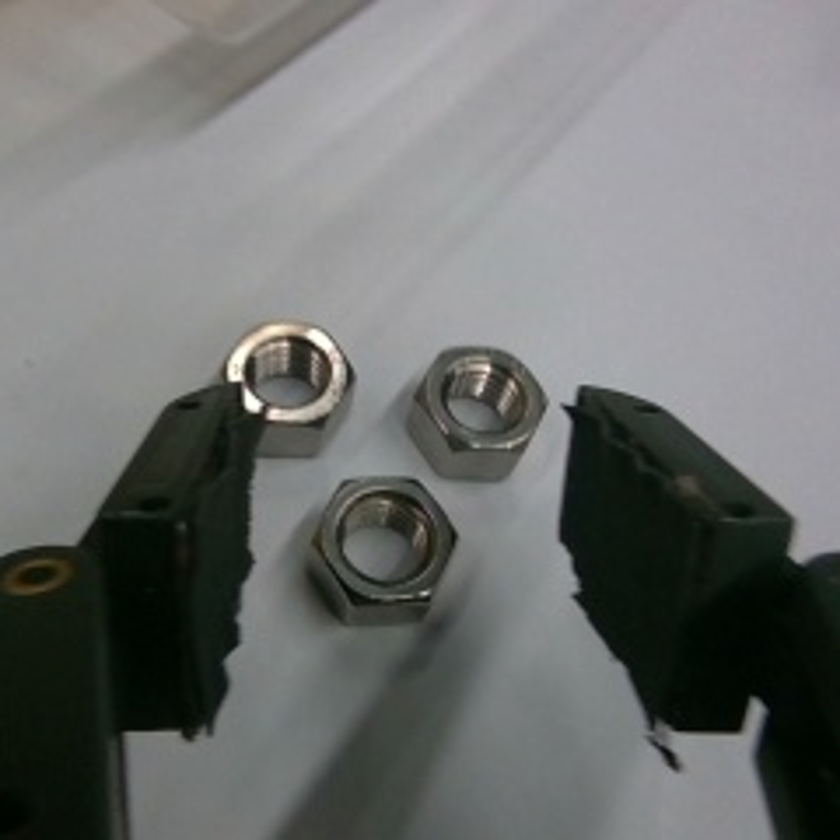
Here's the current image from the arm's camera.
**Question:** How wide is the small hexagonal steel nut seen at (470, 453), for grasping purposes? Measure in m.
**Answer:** The physical width of the small hexagonal steel nut seen at (470, 453) comes out to 0.020 m.

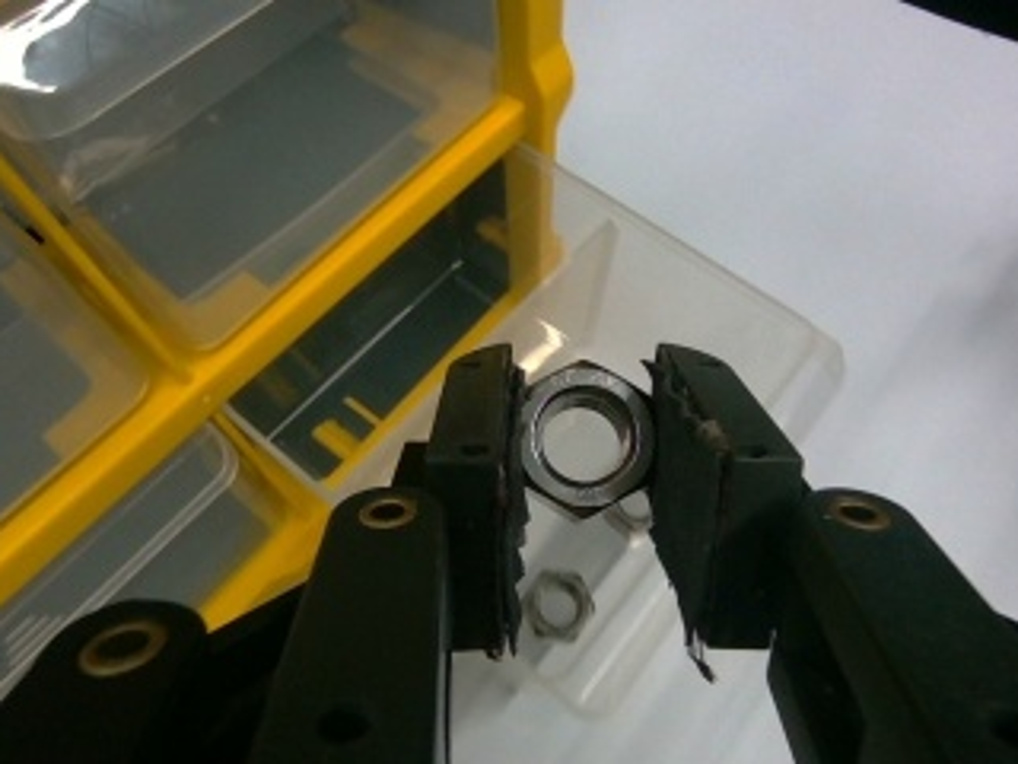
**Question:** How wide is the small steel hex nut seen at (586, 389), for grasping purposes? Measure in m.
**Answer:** The physical width of the small steel hex nut seen at (586, 389) comes out to 0.018 m.

